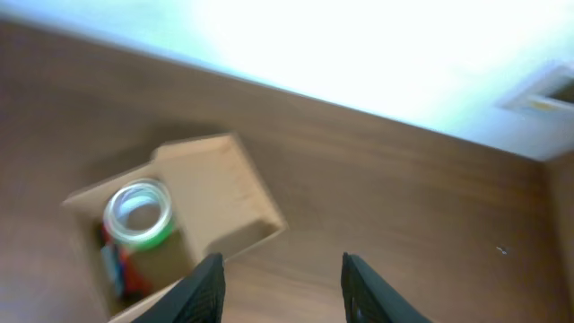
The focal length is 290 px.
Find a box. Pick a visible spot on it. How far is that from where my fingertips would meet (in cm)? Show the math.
Where the fingertips would meet: pixel (283, 267), depth ≈ 9.5 cm
Box: pixel (228, 219), depth ≈ 48.6 cm
Forward = object depth − fingertip depth = 48.6 − 9.5 = 39.1 cm
Right of the fingertips ≈ -9.4 cm
Down from the fingertips ≈ 6.3 cm
Straight-line distance = √(forward² + right² + down²) = √(39.1² + (-9.4)² + 6.3²) = 40.7 cm
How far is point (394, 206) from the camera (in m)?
0.611
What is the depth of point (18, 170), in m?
0.530
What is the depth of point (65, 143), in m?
0.565
